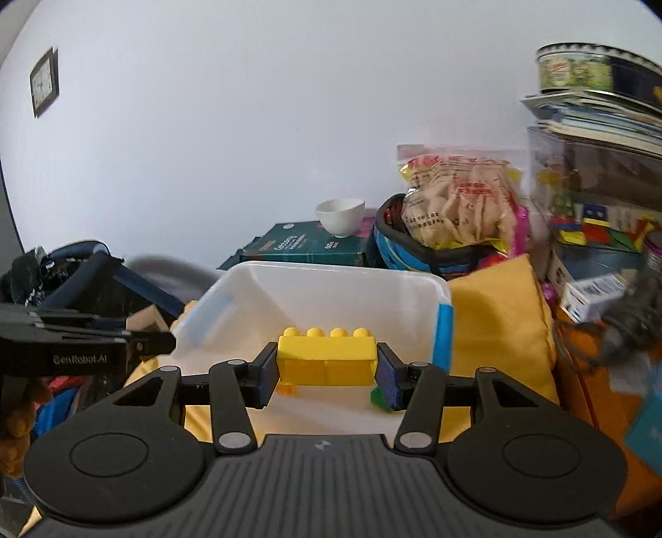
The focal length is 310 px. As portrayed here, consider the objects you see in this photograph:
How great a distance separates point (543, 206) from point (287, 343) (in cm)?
54.7

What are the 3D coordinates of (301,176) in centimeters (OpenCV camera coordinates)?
(-7.0, -24.2, 70.3)

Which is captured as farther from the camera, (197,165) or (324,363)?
(197,165)

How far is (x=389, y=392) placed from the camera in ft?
0.34

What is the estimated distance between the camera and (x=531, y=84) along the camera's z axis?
44.1 centimetres

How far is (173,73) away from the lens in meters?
0.62

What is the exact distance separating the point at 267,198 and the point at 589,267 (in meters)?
0.72

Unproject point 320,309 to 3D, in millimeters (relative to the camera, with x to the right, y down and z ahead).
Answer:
(-13, 39, 392)

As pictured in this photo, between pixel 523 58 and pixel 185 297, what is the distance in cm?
123.1

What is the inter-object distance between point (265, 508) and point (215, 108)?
2.711ft

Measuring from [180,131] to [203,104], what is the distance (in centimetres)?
10.9

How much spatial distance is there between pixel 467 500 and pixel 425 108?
2.178ft

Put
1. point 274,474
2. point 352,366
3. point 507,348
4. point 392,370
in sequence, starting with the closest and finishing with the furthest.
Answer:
point 274,474, point 392,370, point 352,366, point 507,348

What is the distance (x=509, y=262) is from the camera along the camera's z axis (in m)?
0.40

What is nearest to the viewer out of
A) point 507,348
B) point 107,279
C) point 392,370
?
point 392,370

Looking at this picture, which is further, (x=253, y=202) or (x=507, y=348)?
(x=253, y=202)

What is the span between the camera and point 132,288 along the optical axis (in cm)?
67.6

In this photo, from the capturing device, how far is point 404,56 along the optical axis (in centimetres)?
49.8

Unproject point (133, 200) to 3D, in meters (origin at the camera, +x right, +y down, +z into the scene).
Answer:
(-0.674, -0.267, 0.874)

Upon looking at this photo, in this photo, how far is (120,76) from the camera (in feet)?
2.11

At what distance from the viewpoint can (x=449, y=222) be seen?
47.0cm

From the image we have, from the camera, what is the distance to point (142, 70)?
24.54 inches

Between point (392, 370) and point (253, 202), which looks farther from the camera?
point (253, 202)
